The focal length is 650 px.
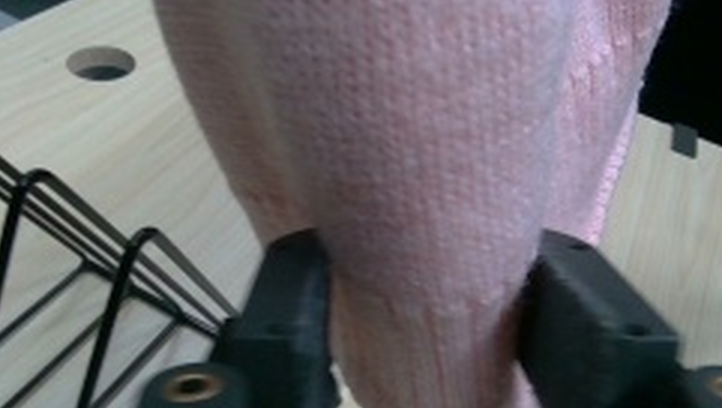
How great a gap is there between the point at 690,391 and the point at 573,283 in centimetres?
2.1

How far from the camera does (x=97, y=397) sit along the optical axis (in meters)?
0.300

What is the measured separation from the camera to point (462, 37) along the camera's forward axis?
0.237 feet

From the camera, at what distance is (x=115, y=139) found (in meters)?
0.444

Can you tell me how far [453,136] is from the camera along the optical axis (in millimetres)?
95

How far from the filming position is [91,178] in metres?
0.412

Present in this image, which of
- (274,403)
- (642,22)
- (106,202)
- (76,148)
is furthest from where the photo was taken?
(76,148)

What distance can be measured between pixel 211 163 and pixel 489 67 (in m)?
0.383

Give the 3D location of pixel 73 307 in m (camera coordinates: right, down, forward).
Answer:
(-0.150, 0.054, 0.338)

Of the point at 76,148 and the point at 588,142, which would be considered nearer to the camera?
the point at 588,142

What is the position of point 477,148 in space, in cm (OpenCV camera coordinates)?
(1.7, -0.8, 9.7)

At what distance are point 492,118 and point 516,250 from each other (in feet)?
0.063

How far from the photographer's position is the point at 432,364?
0.099 m

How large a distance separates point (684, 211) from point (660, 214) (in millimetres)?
23

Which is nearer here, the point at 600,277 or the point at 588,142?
the point at 600,277

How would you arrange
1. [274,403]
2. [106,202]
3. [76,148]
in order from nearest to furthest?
1. [274,403]
2. [106,202]
3. [76,148]

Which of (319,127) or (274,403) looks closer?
(274,403)

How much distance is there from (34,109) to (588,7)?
42.8 cm

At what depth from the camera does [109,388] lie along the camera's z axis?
0.998ft

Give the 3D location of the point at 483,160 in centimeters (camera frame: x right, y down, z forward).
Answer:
(1.9, -0.6, 9.8)

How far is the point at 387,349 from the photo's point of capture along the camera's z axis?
10.0 centimetres

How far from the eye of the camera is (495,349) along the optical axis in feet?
0.327

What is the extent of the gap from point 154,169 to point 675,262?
1.191 ft
